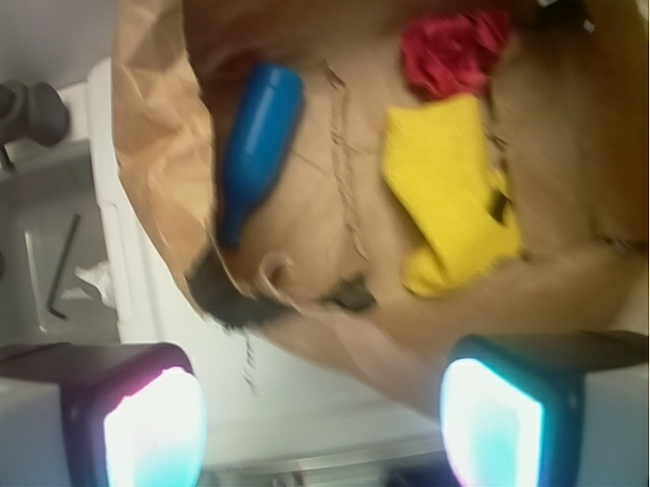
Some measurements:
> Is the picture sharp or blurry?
Somewhat blurry and soft.
> What's the camera's distance to the surface at 15,169 (centimeters)?
26.6 centimeters
> Estimate how far the surface at 534,72 lies from the blue bottle located at 258,143 in the physical scene. Give it in centimeters.
19.9 centimeters
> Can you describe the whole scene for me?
The camera looks down past two glowing gripper fingers at a brown paper surface with several objects lying on it, some of them brightly coloured. The paper rests over something white, and a grey tray-like area is visible on the left. Some dark scraps are scattered on and around the paper.
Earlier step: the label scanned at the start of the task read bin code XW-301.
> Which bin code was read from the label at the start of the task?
The bin code was XW-301.
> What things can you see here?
I can see a blue bottle, a yellow cloth-like item, a crumpled red item, brown paper, some dark scraps, a thin bent dark rod in a grey tray and two gripper fingers.
